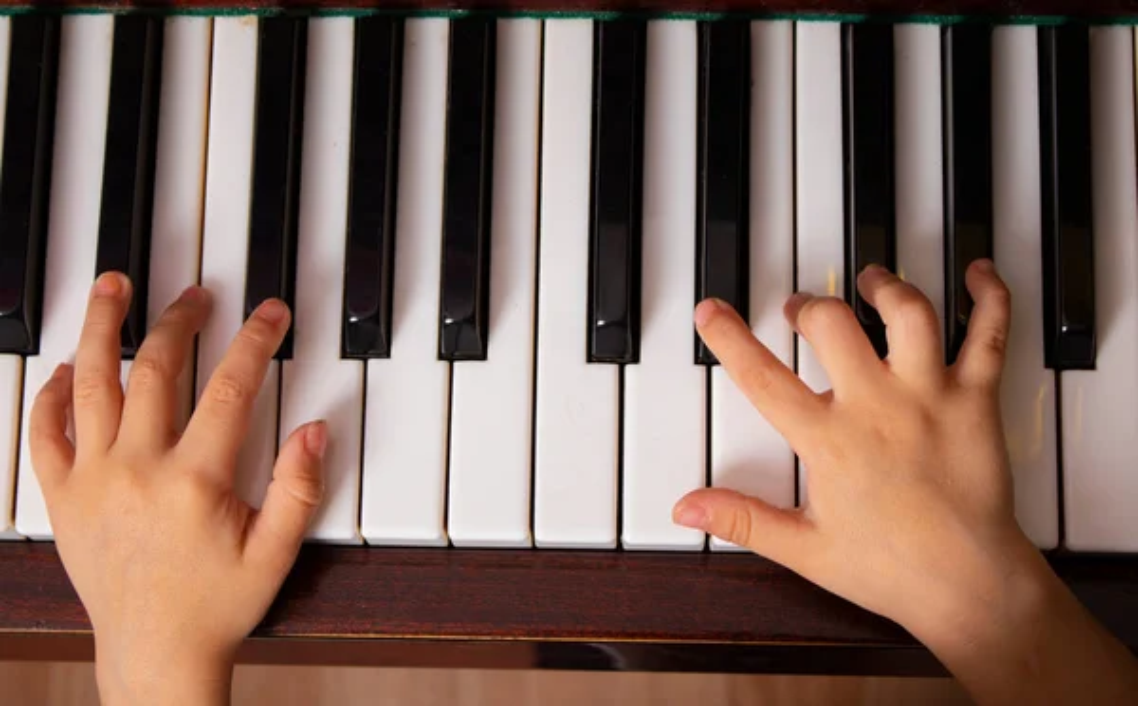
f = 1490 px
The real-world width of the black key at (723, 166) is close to 1.3 centimetres.
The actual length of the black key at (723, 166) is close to 9.5 centimetres.
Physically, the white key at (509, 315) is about 14.5 centimetres in length.
